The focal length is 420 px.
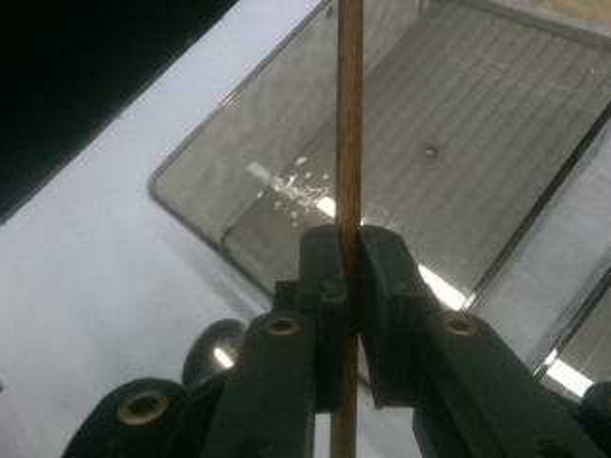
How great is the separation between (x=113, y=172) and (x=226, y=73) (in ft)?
0.391

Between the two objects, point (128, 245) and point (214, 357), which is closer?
point (214, 357)

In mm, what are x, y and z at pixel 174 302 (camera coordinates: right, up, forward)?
(-82, -46, 263)

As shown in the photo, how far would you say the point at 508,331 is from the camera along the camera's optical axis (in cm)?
20.4

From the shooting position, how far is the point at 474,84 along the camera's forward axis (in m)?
0.266

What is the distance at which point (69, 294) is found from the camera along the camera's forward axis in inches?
11.31

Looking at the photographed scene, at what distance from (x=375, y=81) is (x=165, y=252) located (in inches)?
7.37

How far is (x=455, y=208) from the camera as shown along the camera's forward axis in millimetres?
236

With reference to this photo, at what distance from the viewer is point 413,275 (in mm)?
79

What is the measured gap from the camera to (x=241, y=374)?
0.189 feet

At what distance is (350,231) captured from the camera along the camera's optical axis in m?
0.097

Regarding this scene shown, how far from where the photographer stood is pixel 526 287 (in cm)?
21.0

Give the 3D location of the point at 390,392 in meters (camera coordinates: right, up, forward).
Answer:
(0.015, -0.029, 0.074)

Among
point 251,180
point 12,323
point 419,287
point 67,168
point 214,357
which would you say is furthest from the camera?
point 67,168

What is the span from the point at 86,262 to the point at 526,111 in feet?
1.008

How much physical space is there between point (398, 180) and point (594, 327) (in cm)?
12.6

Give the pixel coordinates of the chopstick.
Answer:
(346, 115)

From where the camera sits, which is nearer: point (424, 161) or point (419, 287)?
point (419, 287)
